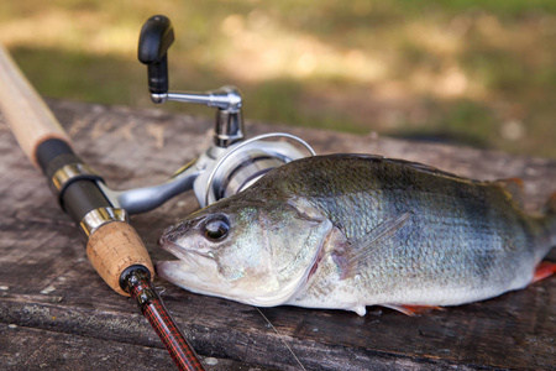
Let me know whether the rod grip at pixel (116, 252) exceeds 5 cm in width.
No.
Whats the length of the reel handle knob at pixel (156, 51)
About 3.5 cm.
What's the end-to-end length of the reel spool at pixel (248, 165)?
About 5.6 cm.
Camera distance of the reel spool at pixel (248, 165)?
About 46.0 cm.
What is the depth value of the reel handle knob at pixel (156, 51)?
About 44.1 cm.
